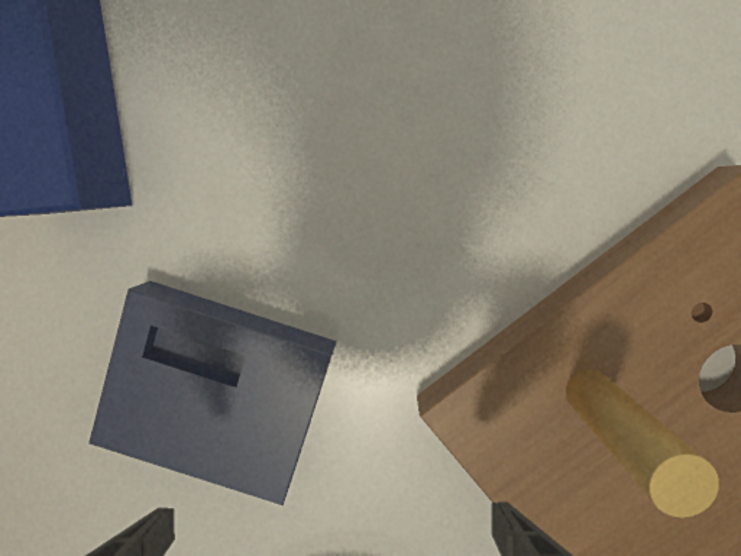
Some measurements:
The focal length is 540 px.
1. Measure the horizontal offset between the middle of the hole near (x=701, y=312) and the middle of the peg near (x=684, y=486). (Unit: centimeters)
4.2
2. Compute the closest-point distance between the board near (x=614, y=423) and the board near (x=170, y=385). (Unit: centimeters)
3.3
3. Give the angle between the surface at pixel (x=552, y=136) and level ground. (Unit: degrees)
0
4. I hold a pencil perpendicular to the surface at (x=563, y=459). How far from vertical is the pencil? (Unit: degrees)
0
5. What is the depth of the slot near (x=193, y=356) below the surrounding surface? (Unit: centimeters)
0.7
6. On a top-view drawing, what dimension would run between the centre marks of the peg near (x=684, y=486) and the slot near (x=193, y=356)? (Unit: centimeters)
12.8
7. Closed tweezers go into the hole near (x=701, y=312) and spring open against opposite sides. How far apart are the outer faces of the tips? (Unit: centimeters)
0.6
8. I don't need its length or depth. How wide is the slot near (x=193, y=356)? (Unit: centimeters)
1.1
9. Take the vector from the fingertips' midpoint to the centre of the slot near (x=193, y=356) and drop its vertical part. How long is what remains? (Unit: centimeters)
5.8
